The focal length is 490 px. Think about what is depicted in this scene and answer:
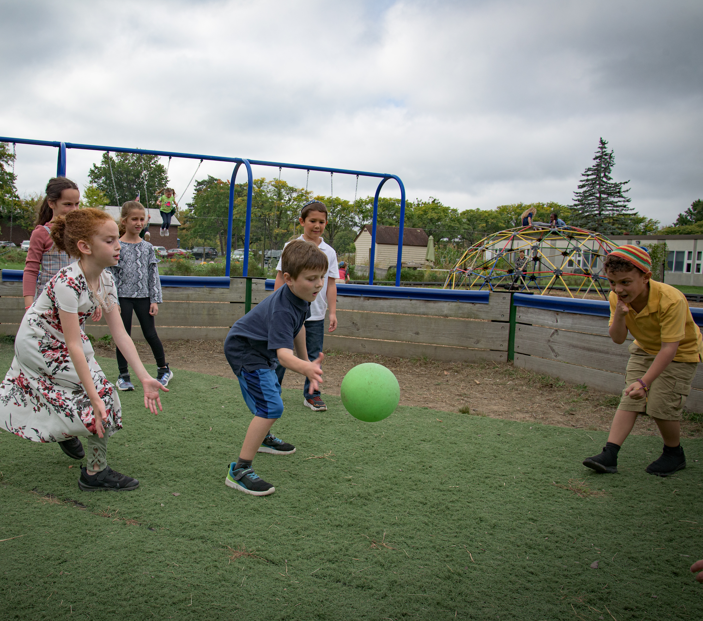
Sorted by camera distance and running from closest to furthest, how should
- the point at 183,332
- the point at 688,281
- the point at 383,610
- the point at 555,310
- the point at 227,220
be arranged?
the point at 383,610, the point at 555,310, the point at 183,332, the point at 227,220, the point at 688,281

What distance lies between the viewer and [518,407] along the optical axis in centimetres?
527

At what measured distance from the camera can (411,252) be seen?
27.8 m

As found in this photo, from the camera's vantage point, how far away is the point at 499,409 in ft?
17.0

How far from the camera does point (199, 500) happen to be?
9.47 ft

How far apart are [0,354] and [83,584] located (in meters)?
5.58

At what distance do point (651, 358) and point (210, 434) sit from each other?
11.4 feet

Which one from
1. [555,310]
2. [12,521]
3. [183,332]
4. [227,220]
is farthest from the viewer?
[227,220]

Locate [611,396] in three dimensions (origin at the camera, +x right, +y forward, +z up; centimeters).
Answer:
(288, 538, -95)

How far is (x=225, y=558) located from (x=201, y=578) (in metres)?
0.18

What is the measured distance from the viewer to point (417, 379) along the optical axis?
634 cm

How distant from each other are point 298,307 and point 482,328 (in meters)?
4.47

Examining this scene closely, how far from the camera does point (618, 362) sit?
5.42m

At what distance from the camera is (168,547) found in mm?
2367

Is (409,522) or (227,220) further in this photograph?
(227,220)

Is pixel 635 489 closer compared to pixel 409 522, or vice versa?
pixel 409 522

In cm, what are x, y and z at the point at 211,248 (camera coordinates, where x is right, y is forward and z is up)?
(-498, 1728, 221)

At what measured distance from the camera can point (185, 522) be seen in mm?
2613

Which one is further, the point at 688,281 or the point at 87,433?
the point at 688,281

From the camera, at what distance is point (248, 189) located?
8609 mm

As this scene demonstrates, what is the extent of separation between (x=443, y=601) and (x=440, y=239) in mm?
27981

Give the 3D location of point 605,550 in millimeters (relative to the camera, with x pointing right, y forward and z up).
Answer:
(1324, 2539, -1252)

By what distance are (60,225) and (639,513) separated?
3825 mm
